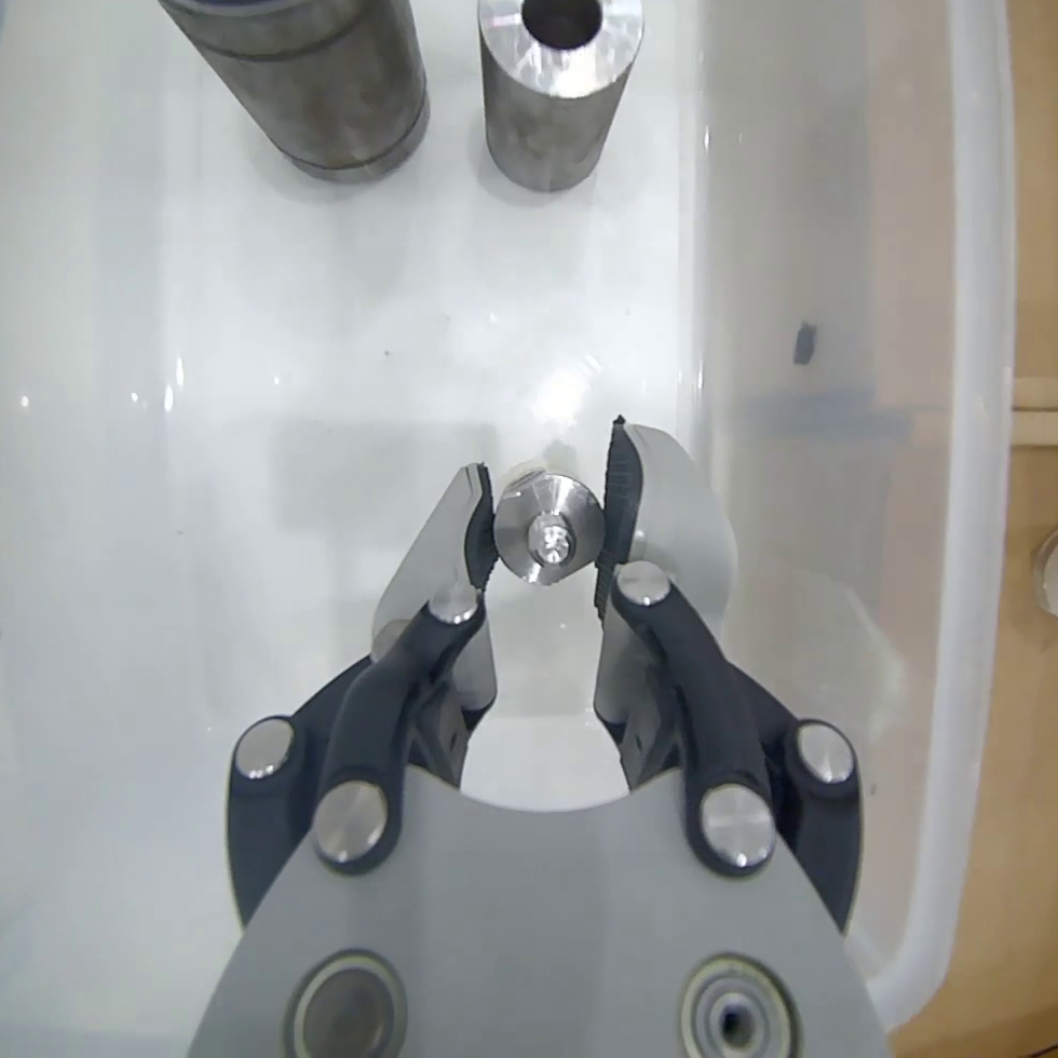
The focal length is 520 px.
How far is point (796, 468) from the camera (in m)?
0.13
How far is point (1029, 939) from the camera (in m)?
0.21
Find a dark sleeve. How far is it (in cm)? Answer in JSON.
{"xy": [285, 45], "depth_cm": 9.9}
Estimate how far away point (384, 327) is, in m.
0.16
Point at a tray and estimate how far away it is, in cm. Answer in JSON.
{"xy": [976, 240], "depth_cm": 7.8}
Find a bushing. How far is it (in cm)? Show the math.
Location: (559, 80)
Endpoints: (482, 68), (636, 59)
Size in pixels = sqrt((636 - 482)^2 + (68 - 59)^2) = 154 px
Physical size: about 3.6 cm
Distance from the camera = focal length * physical size / size in pixels = 520 * 3.6 / 154 = 12.2 cm
